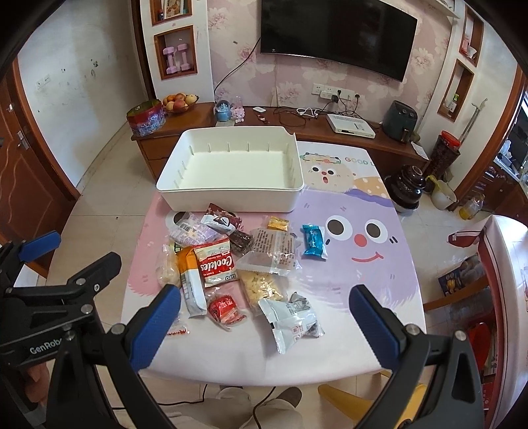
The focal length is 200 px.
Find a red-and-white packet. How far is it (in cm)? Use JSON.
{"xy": [215, 258], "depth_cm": 35.5}
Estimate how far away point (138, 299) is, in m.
0.34
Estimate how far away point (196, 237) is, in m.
0.37
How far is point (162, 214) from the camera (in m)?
0.45
